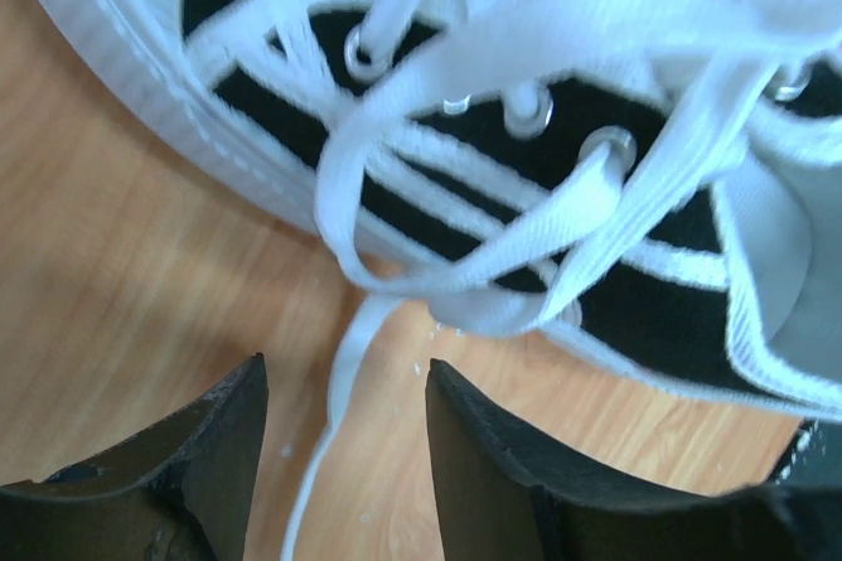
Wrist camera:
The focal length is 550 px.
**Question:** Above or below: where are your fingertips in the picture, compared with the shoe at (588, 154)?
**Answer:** Below.

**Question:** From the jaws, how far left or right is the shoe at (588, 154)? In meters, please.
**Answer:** 0.041 meters to the right.

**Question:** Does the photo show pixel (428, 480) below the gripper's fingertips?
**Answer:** Yes.

